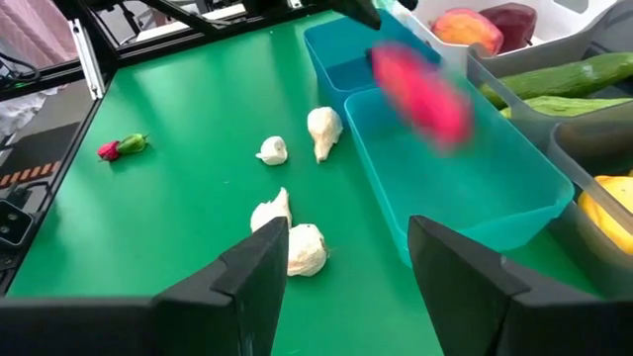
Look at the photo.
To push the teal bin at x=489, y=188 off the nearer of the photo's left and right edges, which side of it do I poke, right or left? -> Left.
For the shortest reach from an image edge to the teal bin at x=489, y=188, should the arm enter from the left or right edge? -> Right.
